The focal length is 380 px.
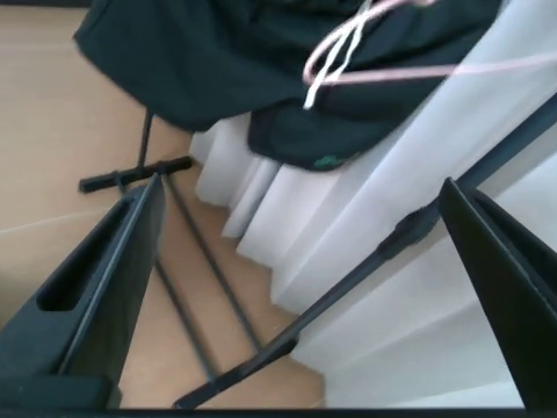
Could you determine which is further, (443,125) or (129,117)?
(129,117)

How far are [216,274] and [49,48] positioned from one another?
1.102m

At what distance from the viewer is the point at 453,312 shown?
72.3cm

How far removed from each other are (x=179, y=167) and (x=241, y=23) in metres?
0.872

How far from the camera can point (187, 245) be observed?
1188 millimetres

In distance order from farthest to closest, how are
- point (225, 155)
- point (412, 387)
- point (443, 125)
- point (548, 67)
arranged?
point (225, 155)
point (412, 387)
point (443, 125)
point (548, 67)

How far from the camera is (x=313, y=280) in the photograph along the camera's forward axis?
104.2 cm

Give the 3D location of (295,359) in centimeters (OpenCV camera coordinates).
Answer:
(5.0, 44.8, 111.1)

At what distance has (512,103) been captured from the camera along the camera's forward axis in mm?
510

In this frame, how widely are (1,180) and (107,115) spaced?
0.420 metres

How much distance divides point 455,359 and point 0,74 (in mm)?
1605

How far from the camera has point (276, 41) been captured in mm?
522

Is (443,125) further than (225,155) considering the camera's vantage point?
No

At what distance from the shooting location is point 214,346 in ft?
3.429

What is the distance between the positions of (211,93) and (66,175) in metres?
0.785

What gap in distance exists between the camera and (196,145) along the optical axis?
49.98 inches

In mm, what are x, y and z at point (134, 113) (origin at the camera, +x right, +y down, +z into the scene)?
(-542, -359, 1402)

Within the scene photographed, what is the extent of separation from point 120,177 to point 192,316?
508 mm

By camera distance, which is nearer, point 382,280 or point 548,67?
point 548,67

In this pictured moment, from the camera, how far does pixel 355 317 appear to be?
95.8 cm

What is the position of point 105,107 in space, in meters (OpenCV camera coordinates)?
(-0.635, -0.372, 1.365)

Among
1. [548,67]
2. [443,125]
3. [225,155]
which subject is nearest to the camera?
[548,67]

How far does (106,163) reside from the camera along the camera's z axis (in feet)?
4.052
